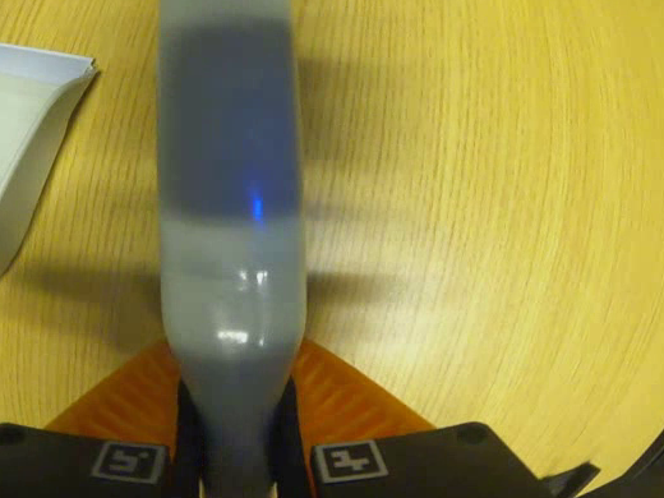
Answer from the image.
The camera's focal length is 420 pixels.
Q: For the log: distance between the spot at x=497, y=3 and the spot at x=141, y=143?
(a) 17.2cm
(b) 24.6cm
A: a
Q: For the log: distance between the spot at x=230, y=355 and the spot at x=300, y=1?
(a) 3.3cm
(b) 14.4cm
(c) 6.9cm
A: b
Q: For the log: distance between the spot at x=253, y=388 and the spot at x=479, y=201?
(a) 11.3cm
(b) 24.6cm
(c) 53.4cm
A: a
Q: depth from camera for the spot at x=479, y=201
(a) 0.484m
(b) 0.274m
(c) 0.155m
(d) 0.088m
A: c
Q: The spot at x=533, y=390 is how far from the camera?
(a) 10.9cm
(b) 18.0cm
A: b
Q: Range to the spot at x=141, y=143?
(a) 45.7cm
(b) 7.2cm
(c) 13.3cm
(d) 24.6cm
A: c
